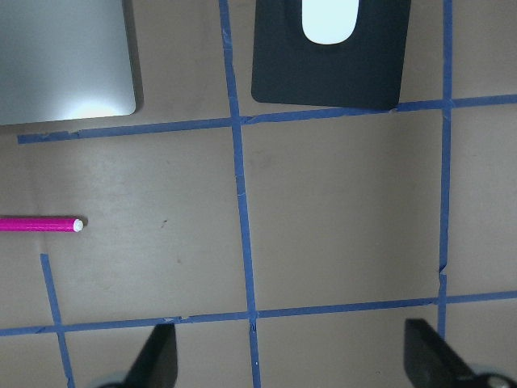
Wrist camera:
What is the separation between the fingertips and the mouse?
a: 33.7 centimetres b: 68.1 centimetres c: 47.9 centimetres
a: 33.7 centimetres
